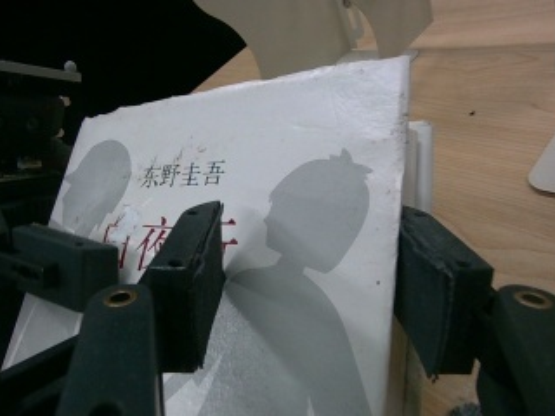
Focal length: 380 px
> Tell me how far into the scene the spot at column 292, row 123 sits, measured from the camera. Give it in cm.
Approx. 10.7 cm.
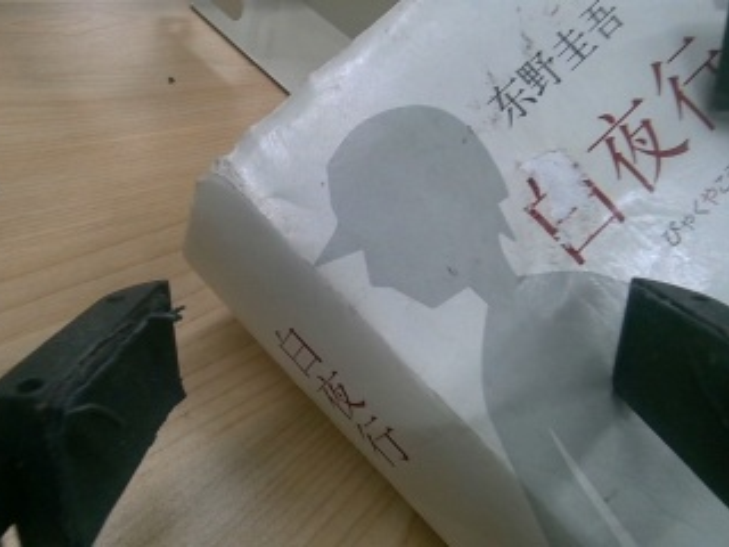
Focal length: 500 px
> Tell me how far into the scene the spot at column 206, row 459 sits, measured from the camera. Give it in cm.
Approx. 13.3 cm.
